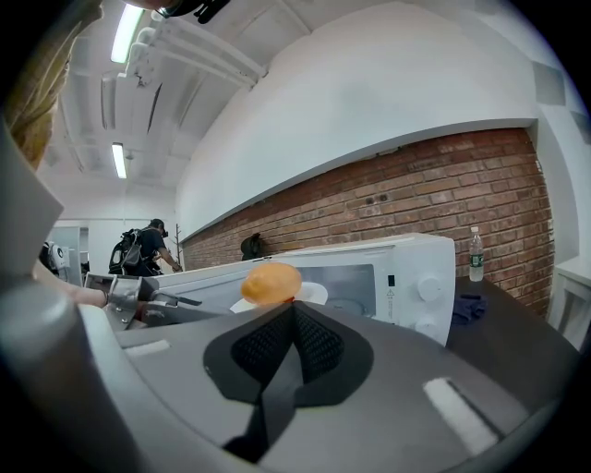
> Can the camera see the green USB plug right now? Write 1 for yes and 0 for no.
0
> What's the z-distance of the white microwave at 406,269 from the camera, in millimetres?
About 196 mm
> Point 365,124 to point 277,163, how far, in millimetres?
About 568 mm
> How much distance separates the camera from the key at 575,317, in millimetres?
Not in frame
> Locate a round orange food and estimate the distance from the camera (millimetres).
271,281, 189 mm
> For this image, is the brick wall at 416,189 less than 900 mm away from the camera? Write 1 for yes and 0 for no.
1
